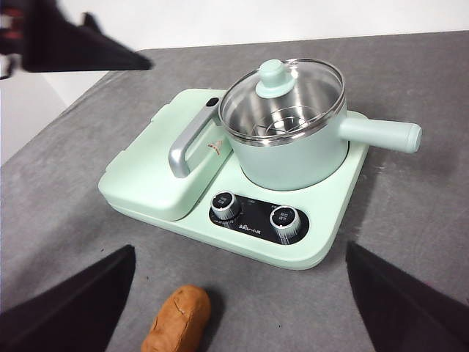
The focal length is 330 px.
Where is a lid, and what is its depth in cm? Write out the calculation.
Position in the image: (287, 99)
Edges: (219, 104), (345, 100)
Size in pixels = sqrt((345 - 219)^2 + (104 - 100)^2) = 126 px
True size ≈ 15.7 cm
Distance = focal length * true size / size in pixels = 330 * 15.7 / 126 = 41.1 cm
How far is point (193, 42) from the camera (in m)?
0.95
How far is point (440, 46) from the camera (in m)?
0.61
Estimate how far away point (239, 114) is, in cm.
44.1
